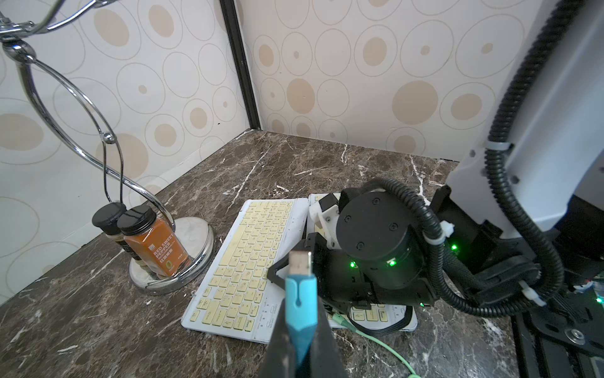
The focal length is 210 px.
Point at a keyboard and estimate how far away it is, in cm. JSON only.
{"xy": [236, 302], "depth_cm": 31.0}
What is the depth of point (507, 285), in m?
0.159
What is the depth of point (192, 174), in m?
0.592
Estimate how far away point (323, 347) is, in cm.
6.7
